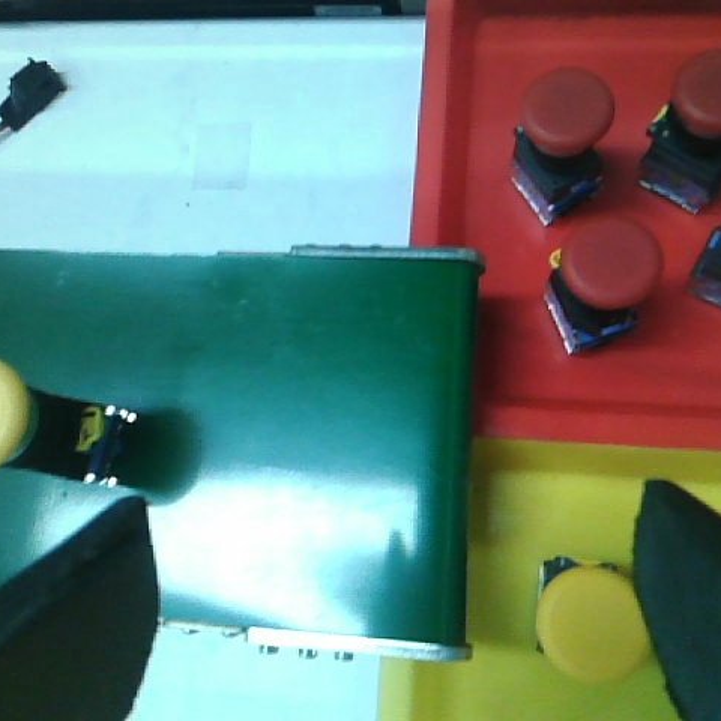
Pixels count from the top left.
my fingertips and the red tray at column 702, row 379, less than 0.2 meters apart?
No

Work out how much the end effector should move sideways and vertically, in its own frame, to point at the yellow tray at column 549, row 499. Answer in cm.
6.8 centimeters to the right, 11.4 centimeters down

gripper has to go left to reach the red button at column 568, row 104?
No

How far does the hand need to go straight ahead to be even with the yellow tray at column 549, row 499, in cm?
~19.3 centimeters

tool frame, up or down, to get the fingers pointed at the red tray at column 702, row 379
Down

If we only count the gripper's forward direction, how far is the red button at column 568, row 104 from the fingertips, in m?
~0.223 meters

